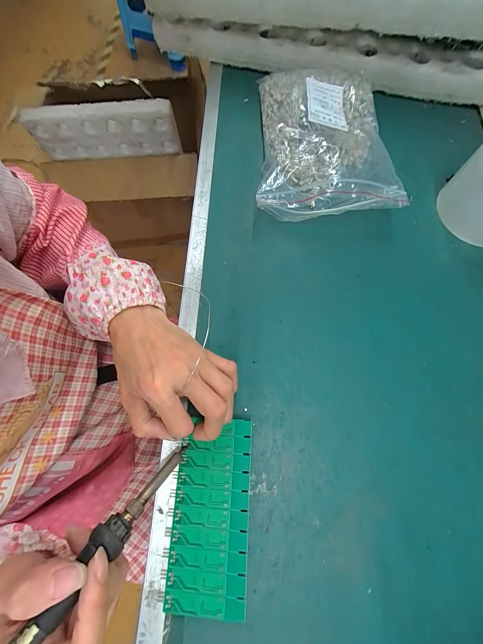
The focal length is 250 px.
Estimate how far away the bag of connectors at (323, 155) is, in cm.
31.8
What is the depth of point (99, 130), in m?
0.676
